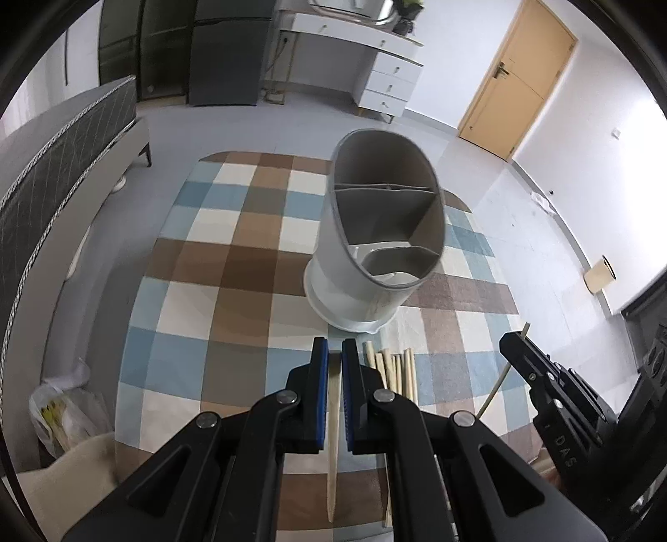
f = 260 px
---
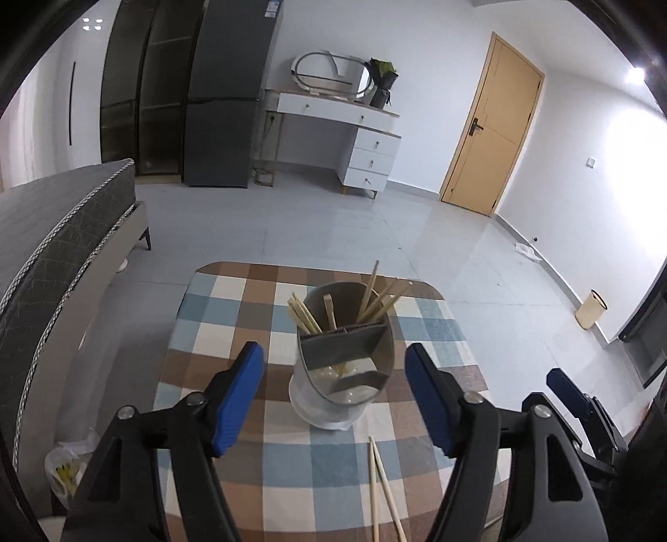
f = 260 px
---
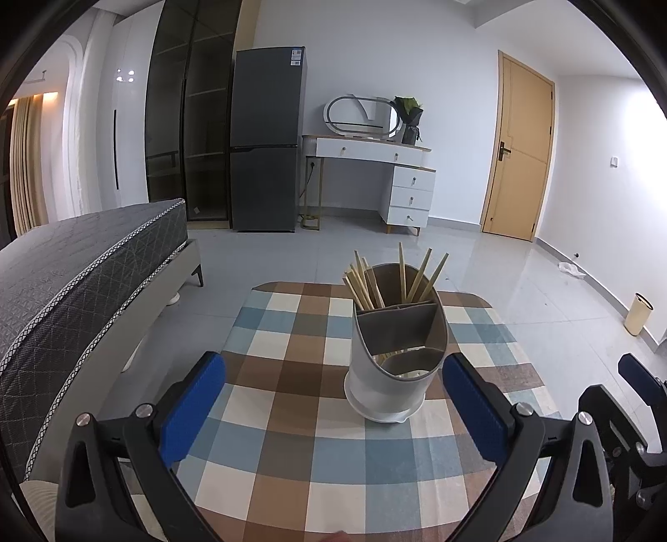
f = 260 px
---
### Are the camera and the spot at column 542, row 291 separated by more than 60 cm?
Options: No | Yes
Yes

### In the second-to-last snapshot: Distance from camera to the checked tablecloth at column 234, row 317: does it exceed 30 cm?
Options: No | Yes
Yes

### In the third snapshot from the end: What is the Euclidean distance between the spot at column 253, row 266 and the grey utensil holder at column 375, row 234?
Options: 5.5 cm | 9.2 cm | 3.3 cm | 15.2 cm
15.2 cm

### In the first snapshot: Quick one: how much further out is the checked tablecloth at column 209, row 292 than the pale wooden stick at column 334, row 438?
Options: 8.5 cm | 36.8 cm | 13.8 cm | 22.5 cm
13.8 cm

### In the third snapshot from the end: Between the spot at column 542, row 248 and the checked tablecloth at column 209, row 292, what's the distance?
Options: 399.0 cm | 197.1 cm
197.1 cm

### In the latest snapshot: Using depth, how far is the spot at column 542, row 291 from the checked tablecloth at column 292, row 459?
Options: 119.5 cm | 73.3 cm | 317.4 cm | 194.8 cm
194.8 cm

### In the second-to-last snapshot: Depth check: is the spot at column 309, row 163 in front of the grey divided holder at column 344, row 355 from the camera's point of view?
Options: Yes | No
No

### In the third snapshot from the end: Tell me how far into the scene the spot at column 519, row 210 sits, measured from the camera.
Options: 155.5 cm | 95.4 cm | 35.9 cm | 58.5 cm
155.5 cm

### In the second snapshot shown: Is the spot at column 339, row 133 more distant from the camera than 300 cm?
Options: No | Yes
No

